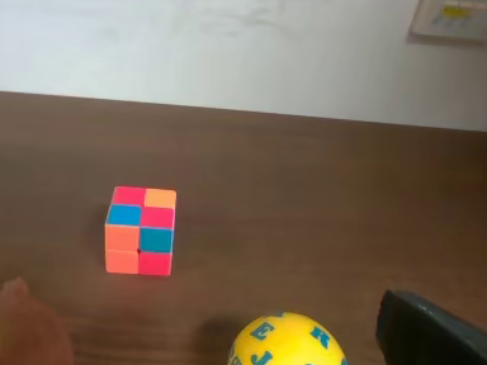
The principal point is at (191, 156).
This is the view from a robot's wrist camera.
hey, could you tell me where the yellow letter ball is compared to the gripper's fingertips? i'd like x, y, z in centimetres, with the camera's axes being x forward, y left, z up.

11.1, -4.8, -6.5

